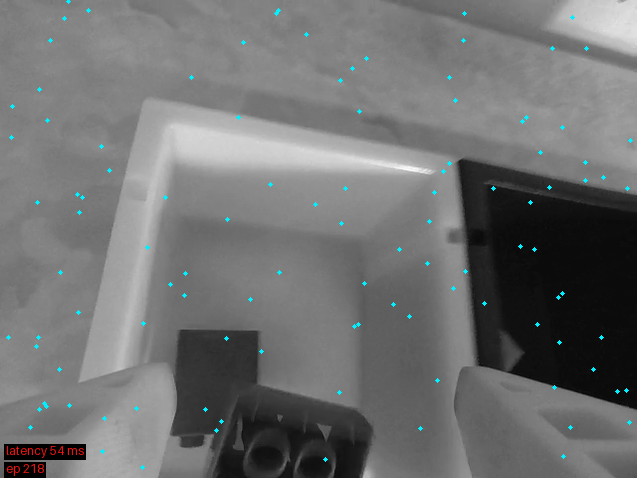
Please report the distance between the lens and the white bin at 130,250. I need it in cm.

11.5

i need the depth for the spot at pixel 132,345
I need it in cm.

11.4

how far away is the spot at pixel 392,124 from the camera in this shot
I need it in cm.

25.8

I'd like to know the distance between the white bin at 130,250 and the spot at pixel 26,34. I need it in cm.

18.0

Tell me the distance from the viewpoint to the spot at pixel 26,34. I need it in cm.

21.0

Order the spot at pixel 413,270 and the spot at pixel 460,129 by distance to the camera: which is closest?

spot at pixel 413,270

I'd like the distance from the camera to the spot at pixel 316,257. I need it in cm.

21.0

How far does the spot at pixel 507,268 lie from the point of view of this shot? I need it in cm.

23.9

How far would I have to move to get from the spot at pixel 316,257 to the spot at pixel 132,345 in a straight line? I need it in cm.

11.4

